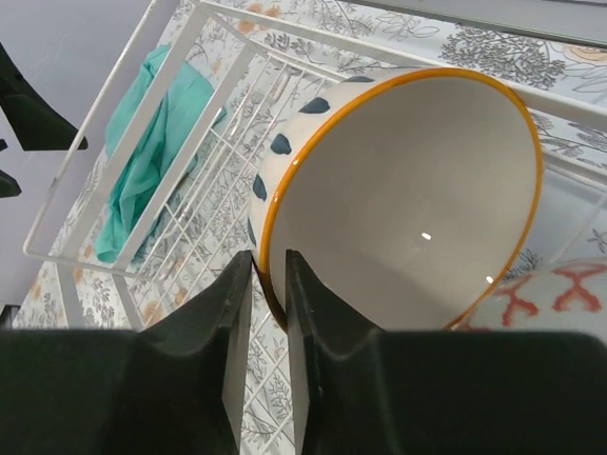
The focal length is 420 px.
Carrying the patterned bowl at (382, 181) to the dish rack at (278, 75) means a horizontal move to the left in the frame.
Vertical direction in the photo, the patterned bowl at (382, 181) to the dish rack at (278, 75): up.
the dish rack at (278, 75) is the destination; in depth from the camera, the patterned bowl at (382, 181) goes farther
